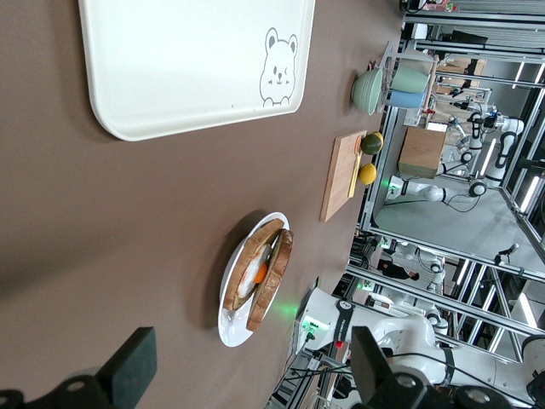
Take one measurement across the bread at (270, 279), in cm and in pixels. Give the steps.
True span ≈ 15.8 cm
Edges: (249, 330), (291, 232)
Span in the image = sqrt((291 - 249)^2 + (330 - 232)^2) = 107 px
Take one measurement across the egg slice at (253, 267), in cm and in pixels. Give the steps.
True span ≈ 8.7 cm
Edges: (240, 297), (265, 244)
Span in the image = sqrt((265 - 240)^2 + (297 - 244)^2) = 59 px
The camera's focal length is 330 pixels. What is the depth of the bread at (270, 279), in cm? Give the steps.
Depth = focal length * true span / span in the image = 330 * 15.8 / 107 = 48.7 cm
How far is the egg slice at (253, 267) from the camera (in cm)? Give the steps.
Depth = focal length * true span / span in the image = 330 * 8.7 / 59 = 48.7 cm
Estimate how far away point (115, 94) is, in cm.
24.5
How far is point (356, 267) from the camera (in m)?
1.74
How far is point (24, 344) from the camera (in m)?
0.23
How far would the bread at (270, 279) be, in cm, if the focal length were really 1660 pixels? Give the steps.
Depth = focal length * true span / span in the image = 1660 * 15.8 / 107 = 245.1 cm
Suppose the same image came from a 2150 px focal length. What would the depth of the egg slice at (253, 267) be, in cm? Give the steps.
Depth = focal length * true span / span in the image = 2150 * 8.7 / 59 = 317.0 cm
